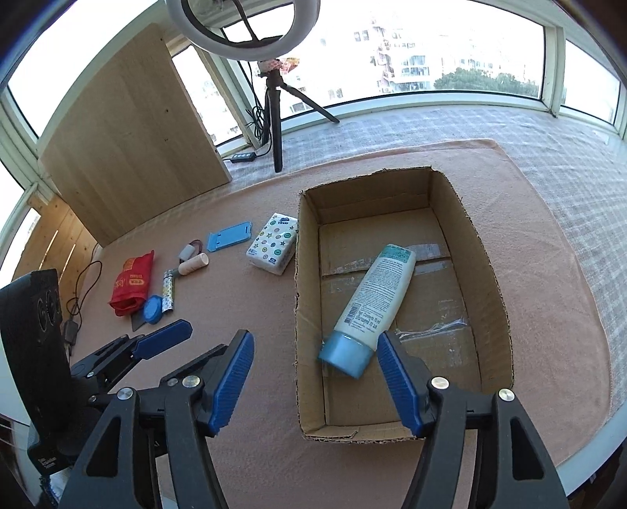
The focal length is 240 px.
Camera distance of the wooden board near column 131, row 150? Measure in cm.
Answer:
Approximately 36.5 cm.
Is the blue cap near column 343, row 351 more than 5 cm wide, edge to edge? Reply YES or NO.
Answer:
NO.
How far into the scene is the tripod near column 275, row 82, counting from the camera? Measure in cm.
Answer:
Looks like 32.8 cm.
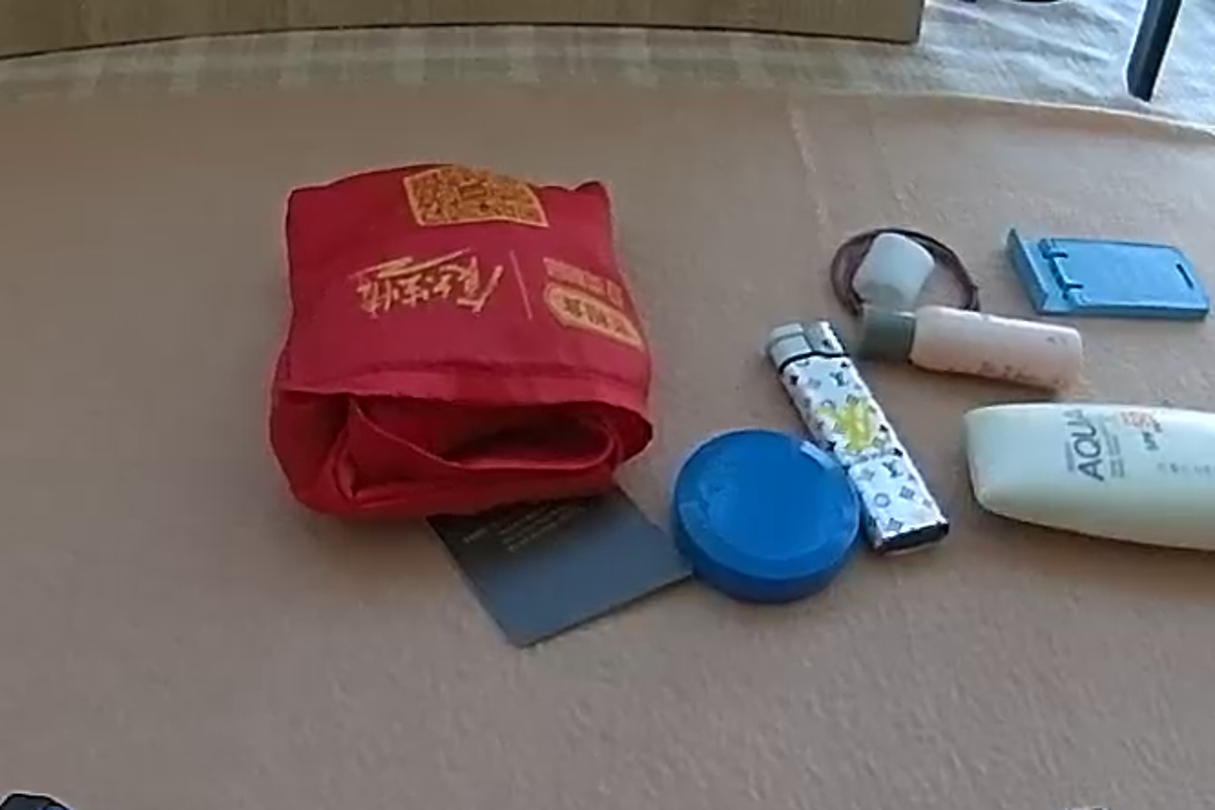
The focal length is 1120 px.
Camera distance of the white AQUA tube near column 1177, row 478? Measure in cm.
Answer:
Approximately 28.2 cm.
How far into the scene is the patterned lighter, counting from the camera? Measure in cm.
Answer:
Looks like 32.5 cm.
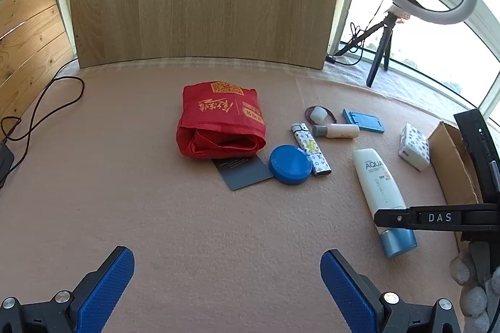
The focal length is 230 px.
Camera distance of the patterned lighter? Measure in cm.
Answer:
Approximately 24.4 cm.
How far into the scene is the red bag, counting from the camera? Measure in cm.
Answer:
Looks like 23.4 cm.
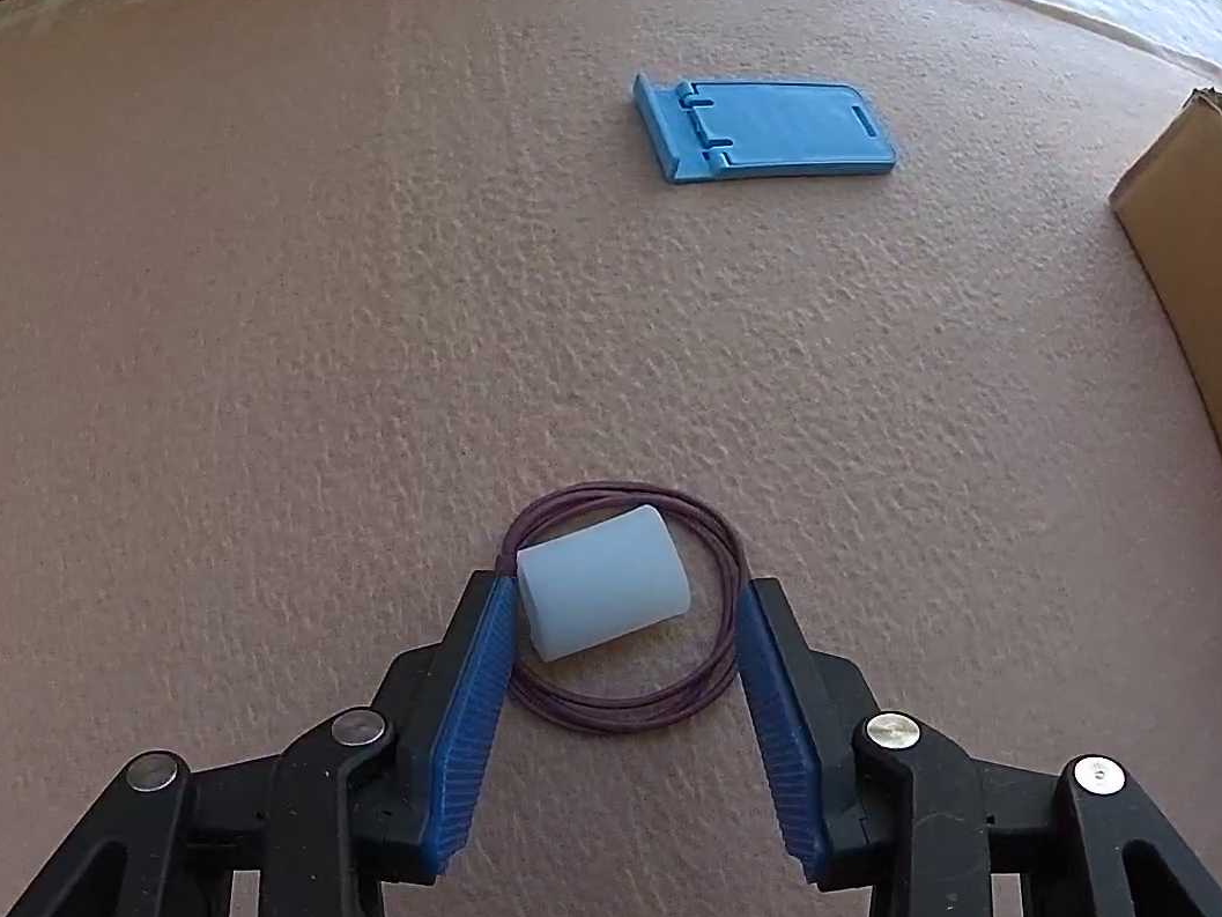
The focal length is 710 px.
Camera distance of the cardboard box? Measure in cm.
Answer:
Approximately 17.3 cm.
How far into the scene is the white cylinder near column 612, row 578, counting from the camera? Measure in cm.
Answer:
Looks like 12.6 cm.
